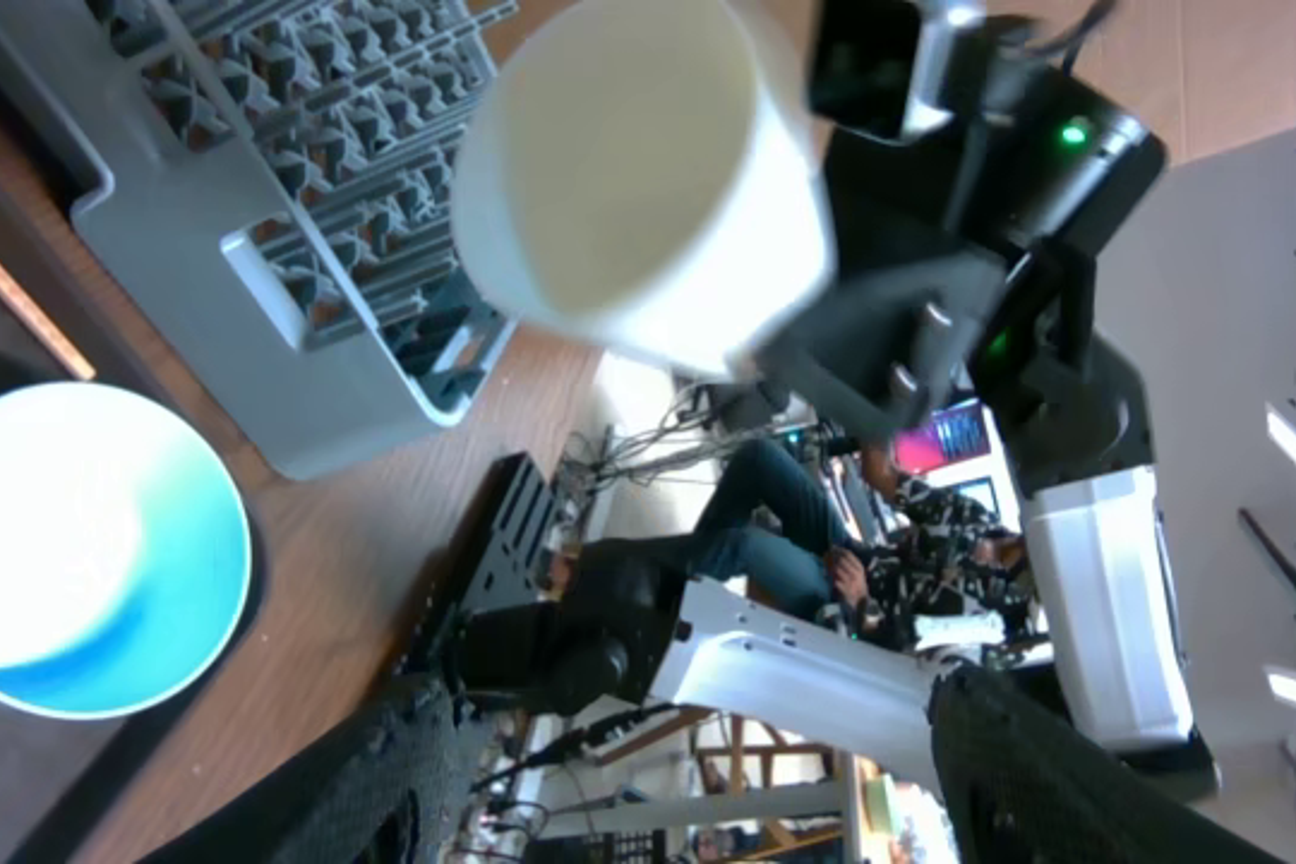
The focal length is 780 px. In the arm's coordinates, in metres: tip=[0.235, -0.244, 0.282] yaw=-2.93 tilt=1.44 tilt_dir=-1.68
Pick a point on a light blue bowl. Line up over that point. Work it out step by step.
Light blue bowl: pixel (80, 517)
Where the gripper would land: left of the image
Gap right in the image ≈ 0.052 m
Gap up in the image ≈ 0.148 m
Image right, in the arm's axes = (cos(yaw), sin(yaw)) = (cos(-2.93), sin(-2.93)) = (-0.978, -0.210)
Image up, in the arm's axes = (-sin(yaw), cos(yaw)) = (0.210, -0.978)
Move = gap right × image right + gap up × image up = 0.052 × (-0.978, -0.210) + 0.148 × (0.210, -0.978) = (-0.020, -0.156) m
Target = tip + move = (0.235, -0.244) + (-0.020, -0.156) = (0.215, -0.400) m
Distance to move = √((-0.020)² + (-0.156)²) = 0.157 m
Lined up before the move (within 0.02 m)? 0.157 ≥ 0.02, so no
